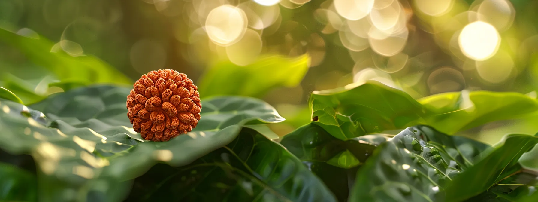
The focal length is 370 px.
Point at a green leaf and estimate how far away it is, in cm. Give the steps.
Location: (253, 76)
Endpoints: (199, 85), (307, 68)
Size in the image = √((307 − 199)² + (85 − 68)²) = 109 px
Real size ≈ 5.2 cm
Depth = focal length × real size / size in the image = 370 × 5.2 / 109 = 17.7 cm
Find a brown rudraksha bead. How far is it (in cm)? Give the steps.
Location: (163, 105)
Endpoints: (129, 118), (197, 92)
Size in the image = √((197 − 129)² + (118 − 92)²) = 73 px
Real size ≈ 2.3 cm
Depth = focal length × real size / size in the image = 370 × 2.3 / 73 = 11.7 cm
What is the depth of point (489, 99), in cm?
11.9
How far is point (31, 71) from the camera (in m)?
0.179
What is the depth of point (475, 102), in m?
0.119
